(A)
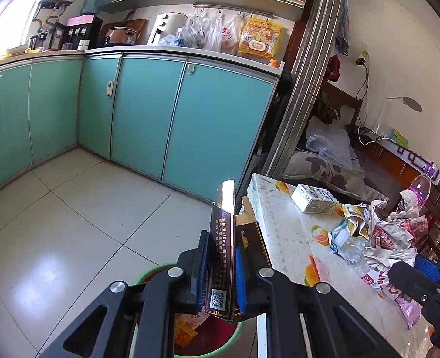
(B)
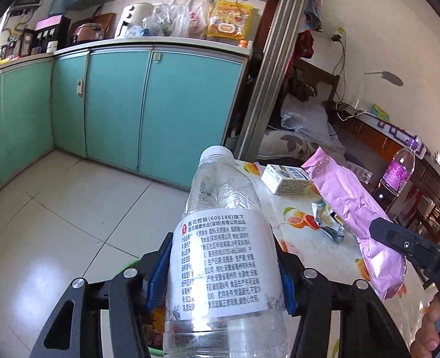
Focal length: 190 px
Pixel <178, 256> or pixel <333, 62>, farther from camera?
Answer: pixel <333, 62>
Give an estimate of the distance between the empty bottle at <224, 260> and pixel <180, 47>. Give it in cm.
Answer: 84
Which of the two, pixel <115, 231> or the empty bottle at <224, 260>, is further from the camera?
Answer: pixel <115, 231>
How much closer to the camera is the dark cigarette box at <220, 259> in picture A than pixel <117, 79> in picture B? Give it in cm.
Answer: 63
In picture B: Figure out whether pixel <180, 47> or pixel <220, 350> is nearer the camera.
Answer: pixel <220, 350>
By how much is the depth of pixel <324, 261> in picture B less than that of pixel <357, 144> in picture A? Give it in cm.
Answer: 69
